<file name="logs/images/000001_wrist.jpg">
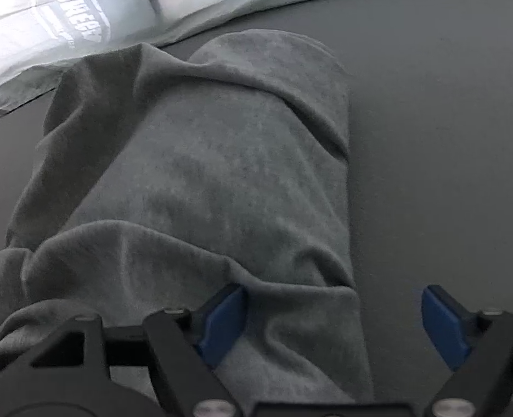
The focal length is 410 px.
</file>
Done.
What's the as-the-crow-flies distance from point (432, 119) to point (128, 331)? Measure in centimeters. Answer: 20.5 centimeters
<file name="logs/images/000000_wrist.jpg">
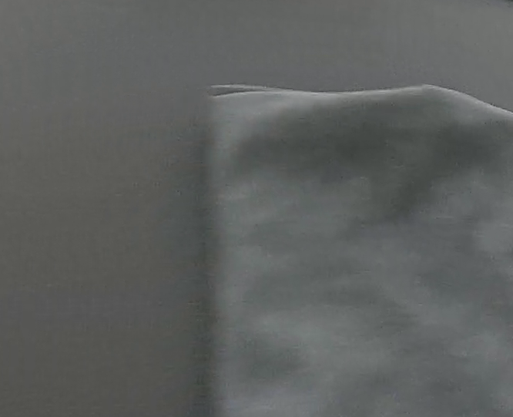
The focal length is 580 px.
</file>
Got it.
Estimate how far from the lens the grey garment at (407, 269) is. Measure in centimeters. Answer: 24.2 centimeters
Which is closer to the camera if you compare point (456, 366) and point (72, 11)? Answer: Point (456, 366)
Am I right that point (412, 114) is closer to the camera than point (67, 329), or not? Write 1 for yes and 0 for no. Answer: 0
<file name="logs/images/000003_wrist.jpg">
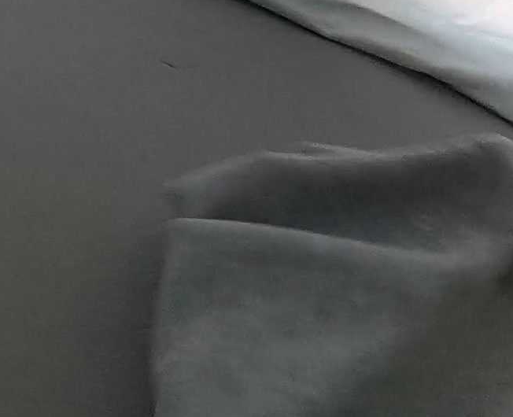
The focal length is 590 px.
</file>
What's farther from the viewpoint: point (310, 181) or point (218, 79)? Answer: Point (218, 79)
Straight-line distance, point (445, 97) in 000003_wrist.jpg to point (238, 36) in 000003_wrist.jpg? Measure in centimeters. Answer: 15.7 centimeters
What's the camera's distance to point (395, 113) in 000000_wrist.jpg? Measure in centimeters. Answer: 25.9 centimeters
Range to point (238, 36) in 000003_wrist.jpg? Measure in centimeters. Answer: 32.8 centimeters
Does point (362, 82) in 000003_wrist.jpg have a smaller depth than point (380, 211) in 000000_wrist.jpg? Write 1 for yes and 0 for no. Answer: 0
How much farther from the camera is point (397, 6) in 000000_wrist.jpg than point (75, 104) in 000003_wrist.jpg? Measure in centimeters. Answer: 11.1 centimeters
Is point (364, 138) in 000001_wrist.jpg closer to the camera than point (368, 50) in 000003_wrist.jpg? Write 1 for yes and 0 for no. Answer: 1
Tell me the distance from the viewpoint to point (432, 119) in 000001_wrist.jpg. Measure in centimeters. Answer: 22.5 centimeters
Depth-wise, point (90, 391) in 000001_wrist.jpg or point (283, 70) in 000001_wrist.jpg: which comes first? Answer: Point (90, 391) in 000001_wrist.jpg
